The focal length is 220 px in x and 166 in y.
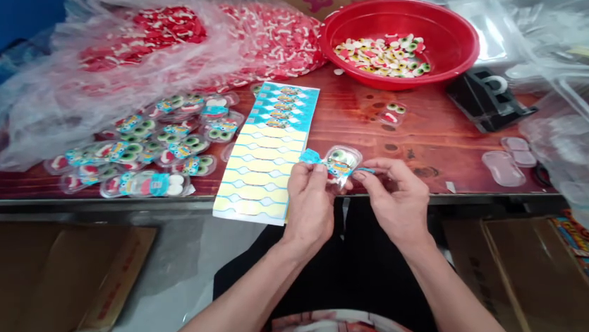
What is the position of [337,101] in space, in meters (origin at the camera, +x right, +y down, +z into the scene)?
(0.090, -0.179, 0.431)

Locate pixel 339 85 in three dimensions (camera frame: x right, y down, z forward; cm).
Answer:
(9.7, -23.3, 44.6)

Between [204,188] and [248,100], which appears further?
[248,100]

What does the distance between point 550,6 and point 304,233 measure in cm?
81.1

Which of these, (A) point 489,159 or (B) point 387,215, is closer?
(B) point 387,215

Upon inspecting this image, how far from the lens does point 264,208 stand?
13.45 inches

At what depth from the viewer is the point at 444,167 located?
14.27 inches

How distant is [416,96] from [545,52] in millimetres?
313

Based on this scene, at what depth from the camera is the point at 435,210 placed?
0.852 meters

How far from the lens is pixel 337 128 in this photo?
406mm

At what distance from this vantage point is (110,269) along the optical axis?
970 millimetres

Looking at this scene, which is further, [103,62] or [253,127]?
[103,62]

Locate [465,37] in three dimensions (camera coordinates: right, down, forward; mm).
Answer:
(335, -334, 343)

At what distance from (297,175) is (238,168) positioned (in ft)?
0.396

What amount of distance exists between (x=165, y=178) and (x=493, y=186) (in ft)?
1.745

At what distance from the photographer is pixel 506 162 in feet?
1.136

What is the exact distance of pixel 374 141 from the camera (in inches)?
15.43

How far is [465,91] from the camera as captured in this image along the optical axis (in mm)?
358

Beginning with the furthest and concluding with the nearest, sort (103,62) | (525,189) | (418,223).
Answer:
(103,62) > (525,189) > (418,223)

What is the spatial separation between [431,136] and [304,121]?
246mm

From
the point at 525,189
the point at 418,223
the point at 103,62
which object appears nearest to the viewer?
the point at 418,223

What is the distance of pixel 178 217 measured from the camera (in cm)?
97.9

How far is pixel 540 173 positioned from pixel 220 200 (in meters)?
0.544
